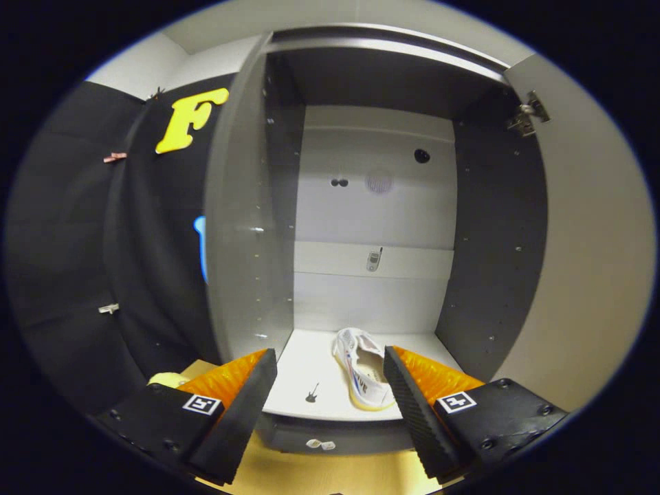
From where this photo was taken, how far away is the surface at [364, 271]?
A. 12.1 centimeters
B. 46.5 centimeters
C. 6.2 centimeters
D. 23.7 centimeters
B.
From where this photo was taken, how far away is the back panel located at [375, 260]?
A. 87.7 centimeters
B. 46.1 centimeters
B.
Find the depth of the shoe cabinet located at [368, 206].
A. 22.2 centimeters
B. 45.7 centimeters
B.
How far off is the surface at [339, 285] from the surface at [388, 333]?
A. 17.7 centimeters
B. 10.3 centimeters
A.
What distance is there between the shoe cabinet located at [368, 206] and the back panel located at [375, 260]?
A. 12.9 centimeters
B. 27.1 centimeters
C. 57.3 centimeters
D. 121.0 centimeters
A.
How far off is the surface at [372, 168] from whoever took this picture?
A. 29.2 centimeters
B. 69.0 centimeters
C. 106.1 centimeters
D. 44.9 centimeters
D.
Estimate how far from the lens the surface at [342, 399] is.
A. 25.8 centimeters
B. 56.3 centimeters
C. 17.5 centimeters
D. 38.1 centimeters
A.
